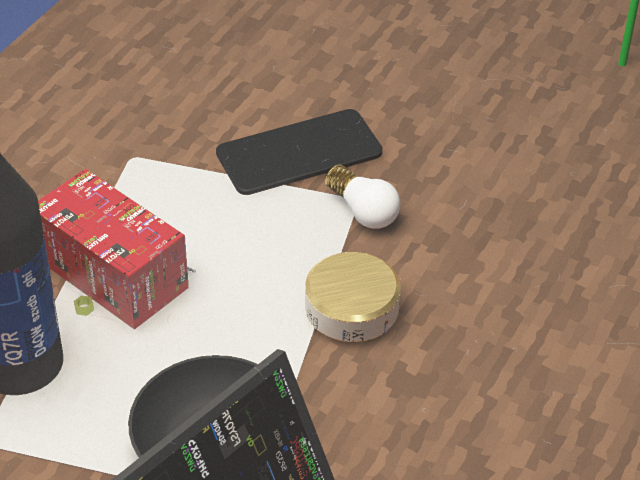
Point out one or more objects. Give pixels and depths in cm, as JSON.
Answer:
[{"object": "nut", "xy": [83, 309], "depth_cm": 135.2}, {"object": "phone", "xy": [298, 151], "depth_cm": 150.4}]

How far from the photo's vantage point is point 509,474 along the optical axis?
1244 mm

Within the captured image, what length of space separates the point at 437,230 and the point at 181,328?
0.268 m

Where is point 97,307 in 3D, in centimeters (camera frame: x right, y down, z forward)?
(-20.1, 6.1, 136.5)

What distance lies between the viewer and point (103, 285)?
134.0cm

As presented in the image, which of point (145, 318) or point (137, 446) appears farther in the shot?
point (145, 318)

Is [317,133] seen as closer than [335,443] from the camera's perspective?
No

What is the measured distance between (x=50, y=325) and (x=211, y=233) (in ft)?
0.728

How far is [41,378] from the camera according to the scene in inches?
50.81

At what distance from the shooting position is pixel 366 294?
52.50 inches

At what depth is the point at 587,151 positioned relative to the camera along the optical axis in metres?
1.526

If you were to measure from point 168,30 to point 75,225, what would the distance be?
0.387 metres

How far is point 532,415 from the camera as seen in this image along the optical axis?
1.288 meters

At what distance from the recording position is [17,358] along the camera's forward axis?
4.134 feet

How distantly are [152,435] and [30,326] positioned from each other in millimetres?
134

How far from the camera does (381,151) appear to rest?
1508 mm

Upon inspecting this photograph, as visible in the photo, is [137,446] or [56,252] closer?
[137,446]

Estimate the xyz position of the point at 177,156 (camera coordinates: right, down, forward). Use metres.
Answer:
(-0.142, -0.083, 1.512)
